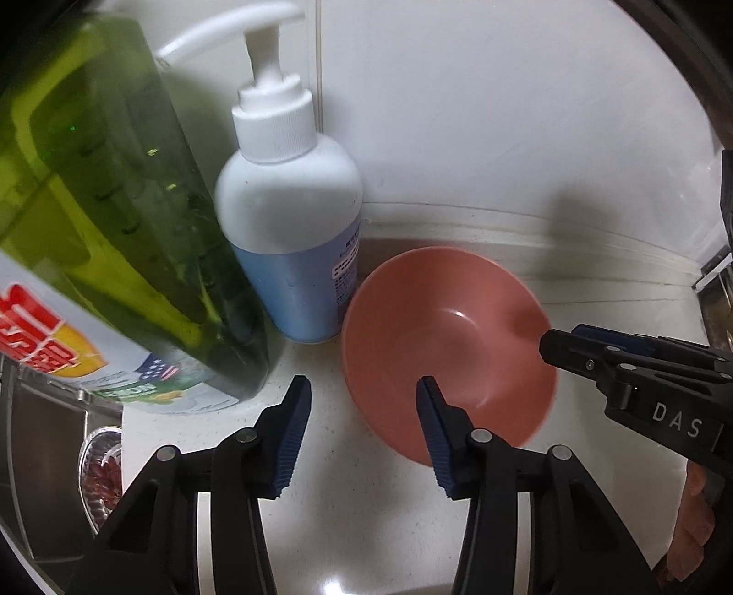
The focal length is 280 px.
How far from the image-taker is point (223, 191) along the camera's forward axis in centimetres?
8.6

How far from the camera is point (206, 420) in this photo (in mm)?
165

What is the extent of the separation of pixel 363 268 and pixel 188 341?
0.145 meters

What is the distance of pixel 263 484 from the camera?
0.064 meters

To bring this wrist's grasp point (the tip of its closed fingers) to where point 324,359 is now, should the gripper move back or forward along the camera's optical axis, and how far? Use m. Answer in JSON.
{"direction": "forward", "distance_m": 0.060}

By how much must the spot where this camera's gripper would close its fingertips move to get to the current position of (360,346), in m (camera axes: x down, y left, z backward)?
(-0.015, 0.001, -0.029)

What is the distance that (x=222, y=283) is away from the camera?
0.386ft

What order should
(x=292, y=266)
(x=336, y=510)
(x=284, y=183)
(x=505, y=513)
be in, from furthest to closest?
(x=336, y=510)
(x=292, y=266)
(x=284, y=183)
(x=505, y=513)

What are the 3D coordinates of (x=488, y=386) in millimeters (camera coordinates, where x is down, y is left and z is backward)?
(49, -83, -168)

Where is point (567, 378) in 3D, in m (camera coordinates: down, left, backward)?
(0.057, -0.172, -0.187)

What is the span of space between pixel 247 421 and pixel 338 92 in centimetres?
20.1

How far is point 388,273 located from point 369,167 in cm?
6.5

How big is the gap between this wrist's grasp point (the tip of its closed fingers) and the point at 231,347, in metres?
0.069

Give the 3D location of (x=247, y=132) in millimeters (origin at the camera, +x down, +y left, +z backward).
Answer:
(-56, 36, -70)

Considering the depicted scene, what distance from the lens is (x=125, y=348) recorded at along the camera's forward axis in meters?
0.069

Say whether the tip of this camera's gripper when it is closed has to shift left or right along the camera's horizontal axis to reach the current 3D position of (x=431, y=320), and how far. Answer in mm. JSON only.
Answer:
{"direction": "right", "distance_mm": 47}

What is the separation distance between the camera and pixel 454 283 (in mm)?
178

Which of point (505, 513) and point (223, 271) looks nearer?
point (505, 513)

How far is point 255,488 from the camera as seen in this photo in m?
0.064

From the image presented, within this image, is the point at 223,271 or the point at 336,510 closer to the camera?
the point at 223,271

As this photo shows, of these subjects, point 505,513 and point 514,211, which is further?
point 514,211

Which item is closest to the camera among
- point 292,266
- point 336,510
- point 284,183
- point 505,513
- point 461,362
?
point 505,513

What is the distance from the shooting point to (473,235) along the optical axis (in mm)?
193

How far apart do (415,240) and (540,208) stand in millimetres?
107

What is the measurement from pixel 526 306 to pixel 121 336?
0.201 meters

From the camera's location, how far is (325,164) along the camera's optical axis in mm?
92

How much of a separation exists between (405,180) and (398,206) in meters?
0.022
